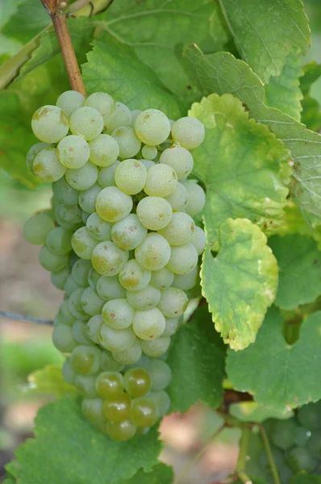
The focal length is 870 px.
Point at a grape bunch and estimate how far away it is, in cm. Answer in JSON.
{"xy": [116, 248], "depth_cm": 36.3}
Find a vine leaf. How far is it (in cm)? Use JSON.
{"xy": [239, 167], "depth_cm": 40.2}
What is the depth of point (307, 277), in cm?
43.8
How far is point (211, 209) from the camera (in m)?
0.404
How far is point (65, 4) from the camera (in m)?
0.372
